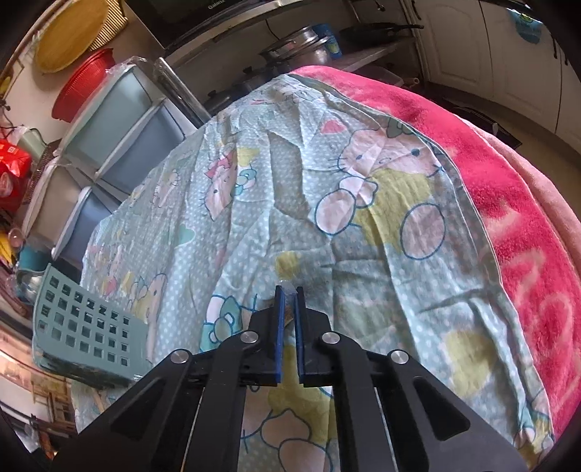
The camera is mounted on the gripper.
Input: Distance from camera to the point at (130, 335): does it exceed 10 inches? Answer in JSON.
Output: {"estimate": false}
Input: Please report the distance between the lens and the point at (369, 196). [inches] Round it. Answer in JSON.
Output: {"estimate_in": 5}
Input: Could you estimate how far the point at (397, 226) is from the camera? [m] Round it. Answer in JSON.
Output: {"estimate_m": 0.11}
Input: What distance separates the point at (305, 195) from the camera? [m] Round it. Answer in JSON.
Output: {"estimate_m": 0.16}
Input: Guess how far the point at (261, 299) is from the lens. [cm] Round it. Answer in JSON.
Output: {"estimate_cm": 13}
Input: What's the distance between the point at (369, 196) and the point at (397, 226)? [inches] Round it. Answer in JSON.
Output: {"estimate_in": 1}
